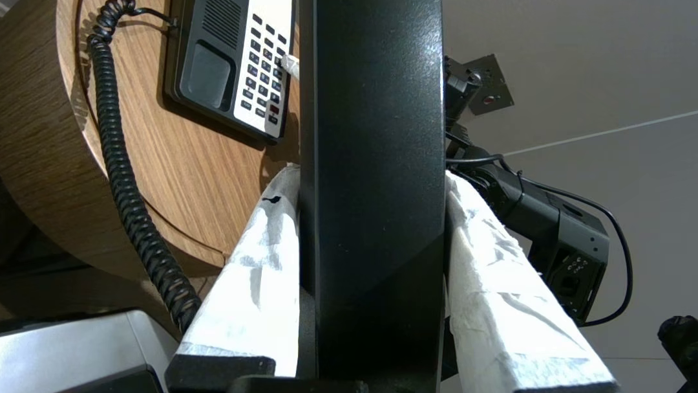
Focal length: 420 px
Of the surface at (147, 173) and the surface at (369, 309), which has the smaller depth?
surface at (369, 309)
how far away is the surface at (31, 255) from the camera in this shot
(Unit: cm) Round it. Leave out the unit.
68
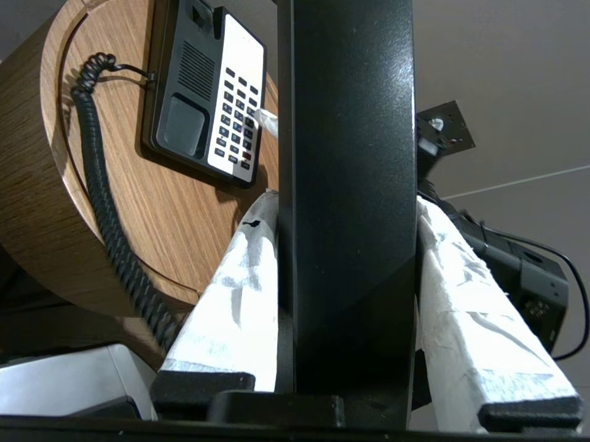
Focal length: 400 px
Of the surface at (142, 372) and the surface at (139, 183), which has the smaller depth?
surface at (139, 183)
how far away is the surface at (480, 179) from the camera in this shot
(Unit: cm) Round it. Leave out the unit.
100
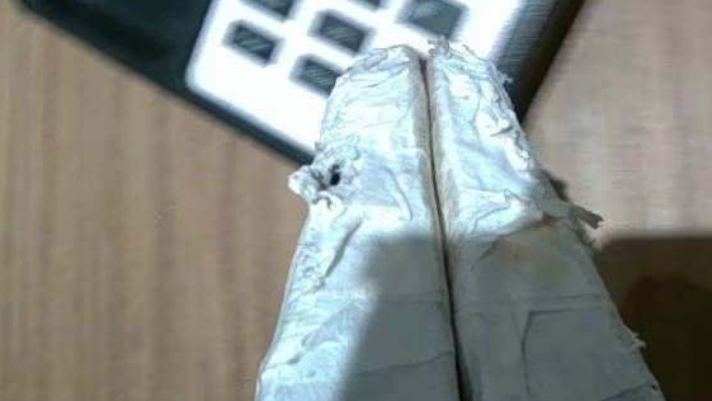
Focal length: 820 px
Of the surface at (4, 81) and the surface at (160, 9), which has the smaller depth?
surface at (160, 9)
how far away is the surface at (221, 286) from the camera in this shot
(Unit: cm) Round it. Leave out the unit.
24
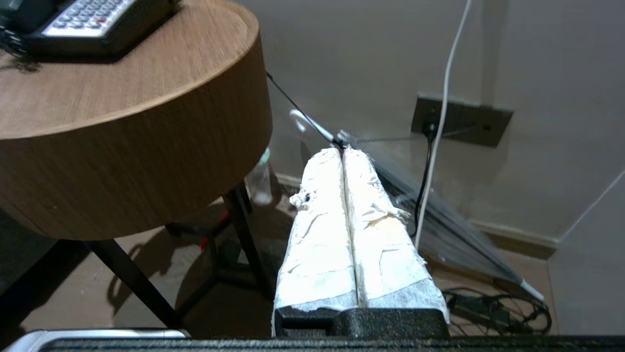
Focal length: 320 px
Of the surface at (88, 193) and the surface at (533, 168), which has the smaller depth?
surface at (88, 193)
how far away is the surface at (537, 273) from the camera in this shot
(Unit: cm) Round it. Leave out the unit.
80
